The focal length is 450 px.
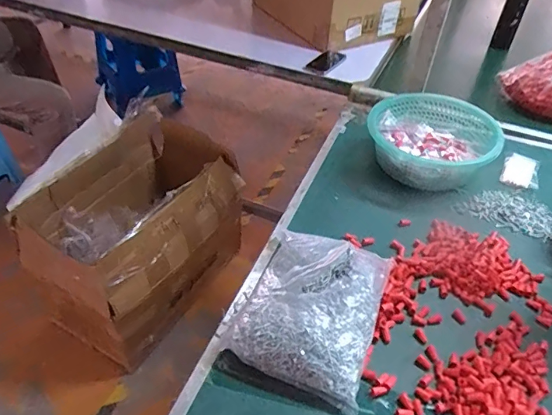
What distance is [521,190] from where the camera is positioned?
97.3 centimetres

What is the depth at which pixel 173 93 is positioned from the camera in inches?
102.29

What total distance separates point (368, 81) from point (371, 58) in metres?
0.178

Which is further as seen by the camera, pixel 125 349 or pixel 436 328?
pixel 125 349

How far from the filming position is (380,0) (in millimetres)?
1433

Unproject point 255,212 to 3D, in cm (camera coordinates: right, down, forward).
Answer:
(-7.4, 1.8, 165.5)

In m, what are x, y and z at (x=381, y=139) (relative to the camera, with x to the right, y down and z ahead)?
(0.230, -0.147, 0.984)

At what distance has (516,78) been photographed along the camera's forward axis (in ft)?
4.104

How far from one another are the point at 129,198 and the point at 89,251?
0.299 metres

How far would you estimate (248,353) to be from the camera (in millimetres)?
645

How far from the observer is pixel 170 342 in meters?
1.466

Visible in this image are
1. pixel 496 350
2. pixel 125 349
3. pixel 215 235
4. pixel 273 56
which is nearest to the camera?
pixel 496 350

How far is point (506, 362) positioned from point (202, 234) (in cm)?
94.8

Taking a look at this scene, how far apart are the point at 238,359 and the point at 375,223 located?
1.293ft

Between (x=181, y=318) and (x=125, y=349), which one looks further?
(x=181, y=318)

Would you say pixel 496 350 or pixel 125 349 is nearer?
pixel 496 350

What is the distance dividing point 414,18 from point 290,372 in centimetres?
139.6

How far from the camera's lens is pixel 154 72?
8.054 feet

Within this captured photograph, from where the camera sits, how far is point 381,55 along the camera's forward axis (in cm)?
148.0

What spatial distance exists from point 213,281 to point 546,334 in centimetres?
114.5

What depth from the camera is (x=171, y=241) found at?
131.5 centimetres

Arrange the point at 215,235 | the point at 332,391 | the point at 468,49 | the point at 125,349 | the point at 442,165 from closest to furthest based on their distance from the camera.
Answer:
the point at 332,391
the point at 442,165
the point at 125,349
the point at 215,235
the point at 468,49

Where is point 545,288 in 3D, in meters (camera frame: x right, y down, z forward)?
(0.463, 0.139, 0.778)
